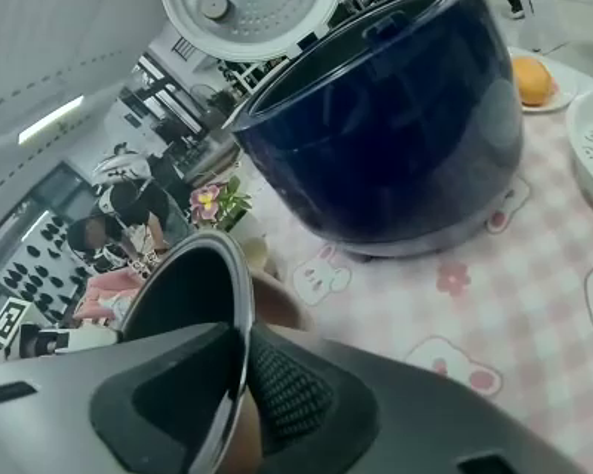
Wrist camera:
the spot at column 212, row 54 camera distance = 10.1in
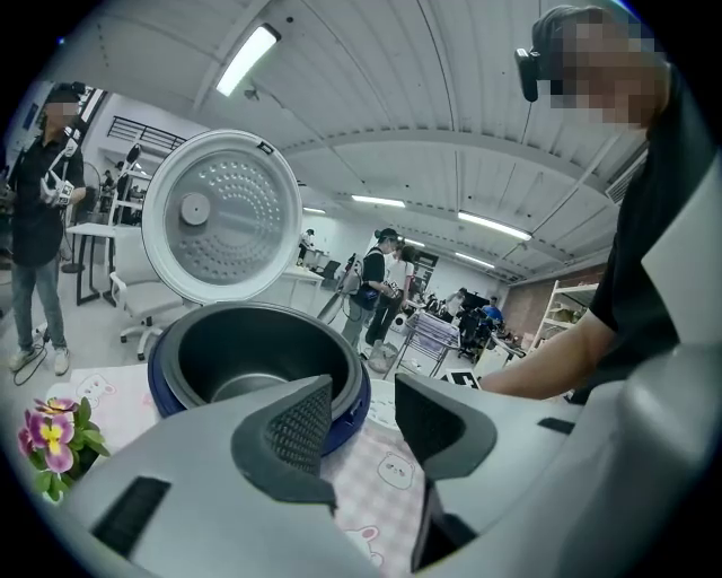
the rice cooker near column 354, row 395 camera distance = 6.5in
